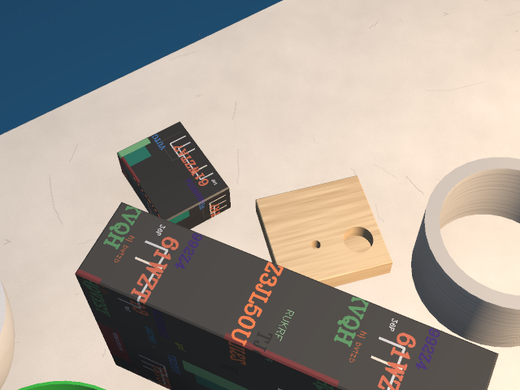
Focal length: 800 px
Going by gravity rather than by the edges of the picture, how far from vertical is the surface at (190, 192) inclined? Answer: ~90°.
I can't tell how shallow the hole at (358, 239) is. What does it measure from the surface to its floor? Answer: ~0.01 meters.
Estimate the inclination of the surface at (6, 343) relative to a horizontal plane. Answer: ~84°.
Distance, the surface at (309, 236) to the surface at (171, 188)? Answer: ~0.08 meters.
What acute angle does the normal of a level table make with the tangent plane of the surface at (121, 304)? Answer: ~0°.
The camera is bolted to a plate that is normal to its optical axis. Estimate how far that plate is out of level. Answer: ~33°.
